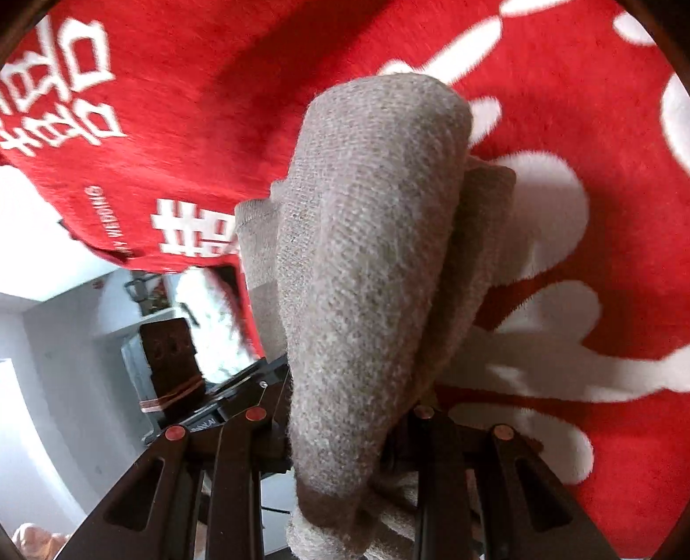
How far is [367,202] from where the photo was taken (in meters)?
0.061

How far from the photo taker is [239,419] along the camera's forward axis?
0.257 feet

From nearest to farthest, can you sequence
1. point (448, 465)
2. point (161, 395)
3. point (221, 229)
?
point (448, 465), point (161, 395), point (221, 229)

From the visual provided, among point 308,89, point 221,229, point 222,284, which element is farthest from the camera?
point 222,284

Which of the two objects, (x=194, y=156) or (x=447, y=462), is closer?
(x=447, y=462)

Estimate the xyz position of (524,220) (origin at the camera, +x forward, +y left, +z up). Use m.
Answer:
(0.113, -0.090, 0.031)

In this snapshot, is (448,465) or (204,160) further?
(204,160)

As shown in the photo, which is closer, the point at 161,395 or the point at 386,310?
the point at 386,310

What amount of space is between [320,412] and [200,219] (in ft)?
1.949

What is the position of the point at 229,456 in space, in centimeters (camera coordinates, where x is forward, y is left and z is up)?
(5.9, 3.2, -4.9)

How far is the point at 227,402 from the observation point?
0.516 feet

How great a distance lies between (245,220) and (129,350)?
0.147m

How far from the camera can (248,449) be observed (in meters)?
0.064

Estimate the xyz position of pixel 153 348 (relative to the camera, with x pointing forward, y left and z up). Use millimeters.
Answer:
(178, 157, -54)

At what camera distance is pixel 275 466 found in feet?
0.216

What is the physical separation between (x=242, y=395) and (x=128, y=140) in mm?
347

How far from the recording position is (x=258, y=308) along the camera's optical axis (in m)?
0.194

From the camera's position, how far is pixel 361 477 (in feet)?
0.207

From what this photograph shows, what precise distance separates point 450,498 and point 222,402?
0.516 feet

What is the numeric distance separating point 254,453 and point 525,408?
14.3cm

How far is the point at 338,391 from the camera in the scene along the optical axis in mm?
63

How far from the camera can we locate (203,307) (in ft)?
3.030

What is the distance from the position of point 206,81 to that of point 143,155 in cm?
18.8
